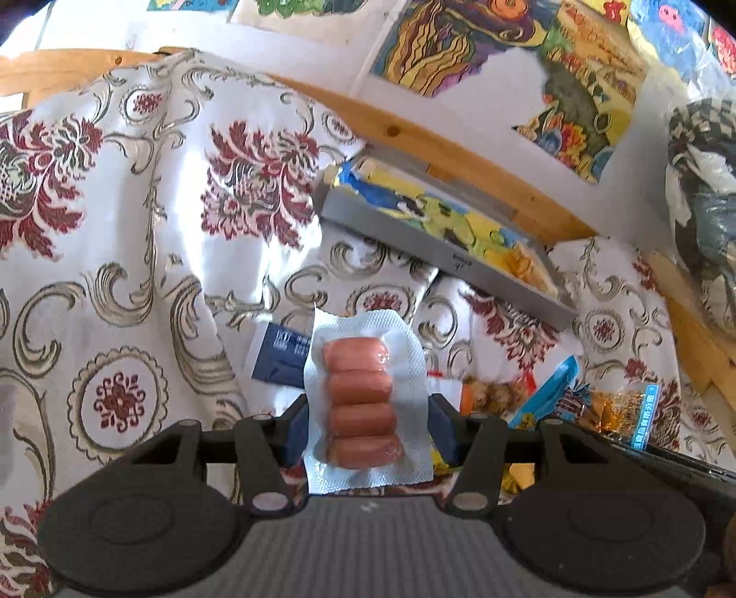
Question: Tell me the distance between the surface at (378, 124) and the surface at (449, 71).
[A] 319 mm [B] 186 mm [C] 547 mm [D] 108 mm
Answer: [B] 186 mm

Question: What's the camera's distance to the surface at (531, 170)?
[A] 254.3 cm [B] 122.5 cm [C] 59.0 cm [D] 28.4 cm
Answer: [C] 59.0 cm

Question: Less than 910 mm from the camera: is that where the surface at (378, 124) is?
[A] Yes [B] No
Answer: [A] Yes

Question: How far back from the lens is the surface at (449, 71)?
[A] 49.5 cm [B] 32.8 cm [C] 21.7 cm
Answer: [A] 49.5 cm

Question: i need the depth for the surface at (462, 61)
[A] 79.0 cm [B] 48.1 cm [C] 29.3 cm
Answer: [B] 48.1 cm

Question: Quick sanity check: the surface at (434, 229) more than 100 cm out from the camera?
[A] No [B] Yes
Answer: [A] No

